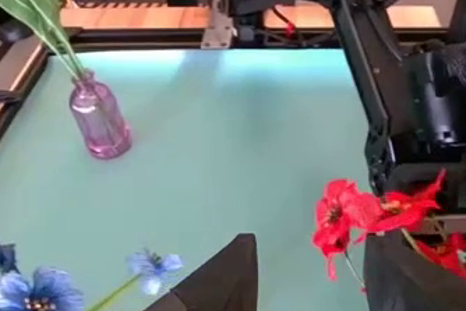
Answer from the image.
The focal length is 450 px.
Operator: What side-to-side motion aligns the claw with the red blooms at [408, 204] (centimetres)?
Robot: Right by 5.8 cm
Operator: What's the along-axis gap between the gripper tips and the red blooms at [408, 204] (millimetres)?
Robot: Roughly 113 mm
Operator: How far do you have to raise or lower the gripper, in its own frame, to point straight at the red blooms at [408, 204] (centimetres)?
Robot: Down by 3.6 cm
